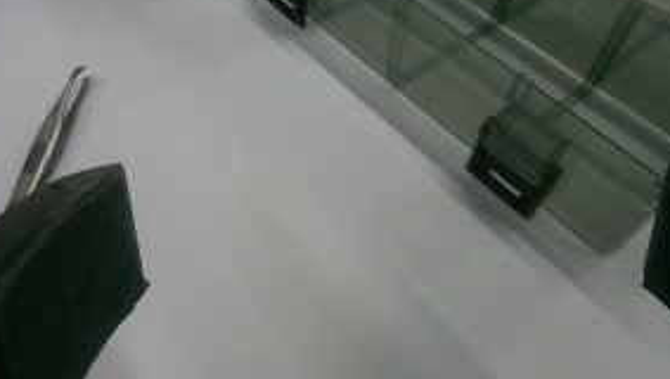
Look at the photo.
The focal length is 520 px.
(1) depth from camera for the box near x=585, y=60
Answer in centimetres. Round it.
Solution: 19 centimetres
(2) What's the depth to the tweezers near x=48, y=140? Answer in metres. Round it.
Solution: 0.18 metres
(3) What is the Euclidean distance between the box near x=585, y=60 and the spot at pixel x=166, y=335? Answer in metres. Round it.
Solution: 0.18 metres
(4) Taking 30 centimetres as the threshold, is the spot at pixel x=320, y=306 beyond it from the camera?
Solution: No
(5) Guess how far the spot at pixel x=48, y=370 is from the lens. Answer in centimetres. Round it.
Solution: 6 centimetres
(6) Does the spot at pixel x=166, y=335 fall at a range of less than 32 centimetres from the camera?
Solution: Yes
